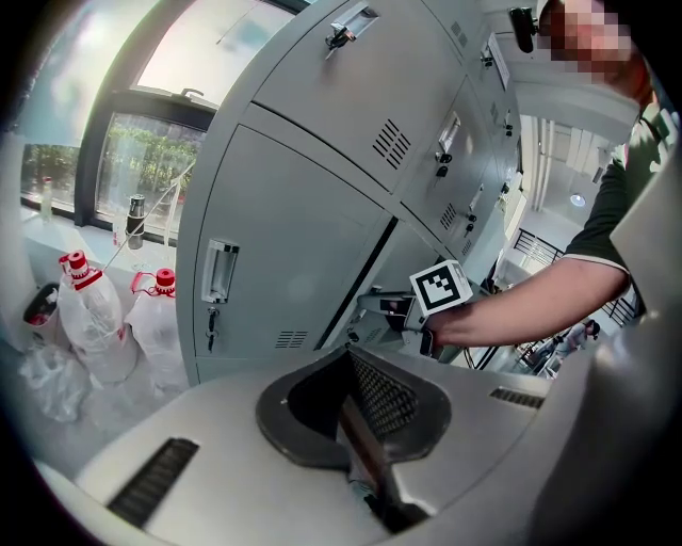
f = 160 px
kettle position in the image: not in this picture
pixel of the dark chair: can't see any dark chair
